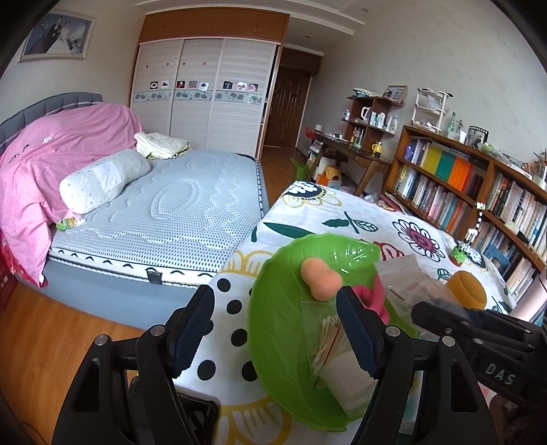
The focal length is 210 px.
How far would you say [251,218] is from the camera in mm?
1026

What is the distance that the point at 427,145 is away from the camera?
42.37 inches

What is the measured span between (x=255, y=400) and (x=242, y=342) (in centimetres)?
6.0

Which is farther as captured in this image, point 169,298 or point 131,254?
point 169,298

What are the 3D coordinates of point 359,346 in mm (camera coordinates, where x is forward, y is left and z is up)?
(76, -36, -49)

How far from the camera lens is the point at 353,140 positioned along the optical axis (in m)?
2.115

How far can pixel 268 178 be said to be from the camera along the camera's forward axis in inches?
108.25

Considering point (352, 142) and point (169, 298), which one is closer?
point (169, 298)

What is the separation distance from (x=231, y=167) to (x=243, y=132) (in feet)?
5.438

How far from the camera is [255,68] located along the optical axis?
2405mm

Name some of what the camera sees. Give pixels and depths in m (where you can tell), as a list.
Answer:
- white wardrobe [205, 99]: 2.585 m
- wooden floor [51, 325]
- wooden bookshelf [479, 185]
- pink cover [51, 164]
- green bowl [274, 329]: 0.183 m
- bed [171, 219]: 0.870 m

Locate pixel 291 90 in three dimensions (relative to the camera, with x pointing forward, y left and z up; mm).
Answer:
(4219, -405, 3401)

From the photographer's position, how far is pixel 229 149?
304.3cm

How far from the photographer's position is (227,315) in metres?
0.200

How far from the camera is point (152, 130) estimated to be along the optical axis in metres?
2.672

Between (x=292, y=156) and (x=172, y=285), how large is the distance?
12.917 ft

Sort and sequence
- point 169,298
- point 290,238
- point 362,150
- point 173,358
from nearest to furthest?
point 173,358, point 290,238, point 169,298, point 362,150

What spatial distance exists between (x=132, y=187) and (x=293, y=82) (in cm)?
468.6
